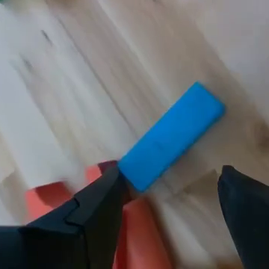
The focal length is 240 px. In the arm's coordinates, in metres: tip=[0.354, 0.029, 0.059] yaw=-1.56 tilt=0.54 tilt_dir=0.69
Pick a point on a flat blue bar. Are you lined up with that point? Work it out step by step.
Flat blue bar: at (173, 136)
Going straight down, the gripper lands at: (192, 170)
Gap right in the picture ≈ -0.008 m
Gap up in the picture ≈ 0.022 m
Picture right, in the arm's axes = (cos(yaw), sin(yaw)) = (cos(-1.56), sin(-1.56)) = (0.011, -1.000)
Picture up, in the arm's axes = (-sin(yaw), cos(yaw)) = (1.000, 0.011)
Move = gap right × picture right + gap up × picture up = -0.008 × (0.011, -1.000) + 0.022 × (1.000, 0.011) = (0.022, 0.008) m
New position = tip + move = (0.354, 0.029) + (0.022, 0.008) = (0.376, 0.037) m
Distance to move = √(0.022² + 0.008²) = 0.023 m
Lined up (within 0.02 m)? 0.023 ≥ 0.02, so no
